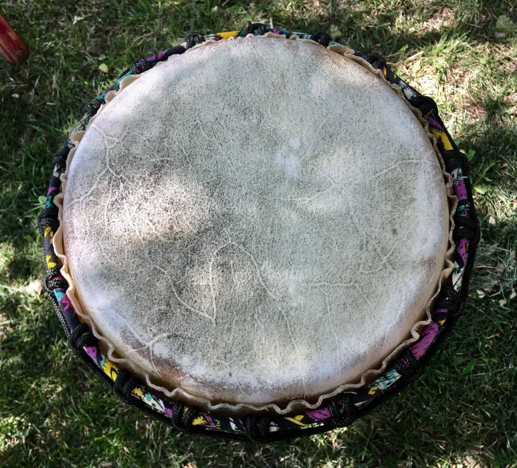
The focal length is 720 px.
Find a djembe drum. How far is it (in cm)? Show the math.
Position in the image: (259, 235)
Edge pixels: (48, 266), (470, 204)
Size in pixels = √((470 - 48)² + (266 - 204)²) = 427 px
Real size ≈ 34.6 cm
Distance = focal length · real size / size in pixels = 720 · 34.6 / 427 = 58.3 cm
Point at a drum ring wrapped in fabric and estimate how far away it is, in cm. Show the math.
Position in the image: (337, 403)
Edge pixels: (69, 344), (476, 219)
Size in pixels = √((476 - 69)² + (344 - 219)²) = 426 px
Real size ≈ 35.9 cm
Distance = focal length · real size / size in pixels = 720 · 35.9 / 426 = 60.7 cm
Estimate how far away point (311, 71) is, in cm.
61.7
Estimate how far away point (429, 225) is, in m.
0.587
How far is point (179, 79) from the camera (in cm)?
61.9
